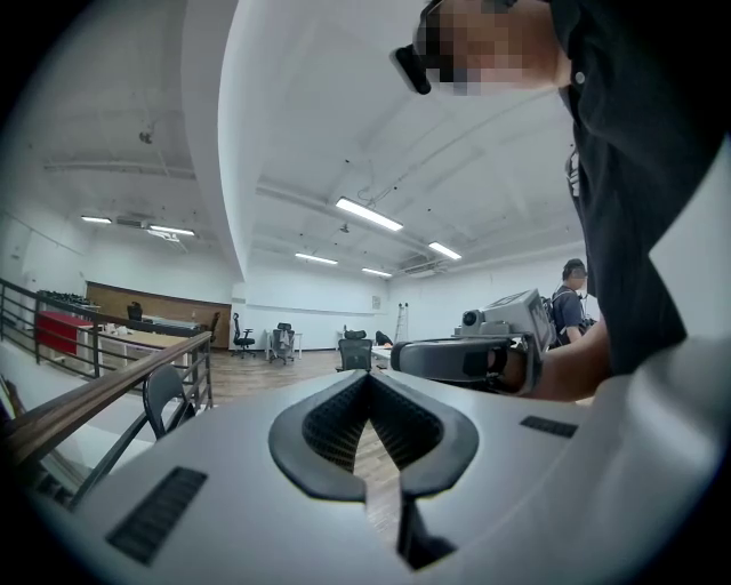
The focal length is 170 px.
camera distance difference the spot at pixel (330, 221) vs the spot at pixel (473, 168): 1.65 metres
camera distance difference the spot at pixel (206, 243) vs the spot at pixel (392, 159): 1.63 metres
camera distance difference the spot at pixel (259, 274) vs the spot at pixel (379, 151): 2.81 metres
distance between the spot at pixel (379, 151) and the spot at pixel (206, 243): 5.31 metres
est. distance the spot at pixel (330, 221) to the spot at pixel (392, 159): 2.10 metres
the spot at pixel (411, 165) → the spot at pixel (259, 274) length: 5.13 metres
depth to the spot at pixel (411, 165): 2.43 metres
